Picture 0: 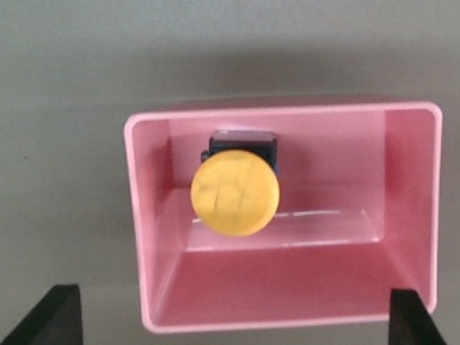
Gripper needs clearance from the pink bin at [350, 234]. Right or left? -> Left
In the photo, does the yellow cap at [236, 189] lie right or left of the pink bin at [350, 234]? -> Left
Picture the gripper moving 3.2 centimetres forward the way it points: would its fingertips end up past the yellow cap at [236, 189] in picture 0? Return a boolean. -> False
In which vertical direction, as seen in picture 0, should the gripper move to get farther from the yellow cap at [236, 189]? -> Down
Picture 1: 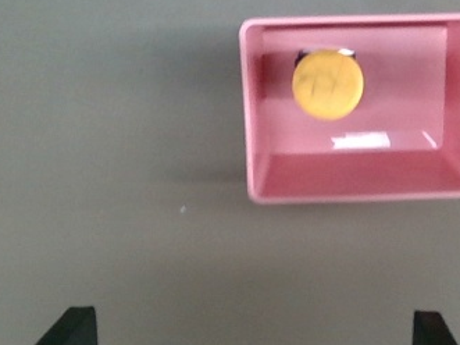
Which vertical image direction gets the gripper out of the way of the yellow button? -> Down
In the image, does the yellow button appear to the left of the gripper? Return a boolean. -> False
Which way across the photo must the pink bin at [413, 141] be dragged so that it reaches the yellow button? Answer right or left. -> Left
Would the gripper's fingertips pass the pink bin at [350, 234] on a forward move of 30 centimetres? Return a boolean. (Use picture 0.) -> True
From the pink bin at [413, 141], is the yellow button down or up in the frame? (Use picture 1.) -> Up
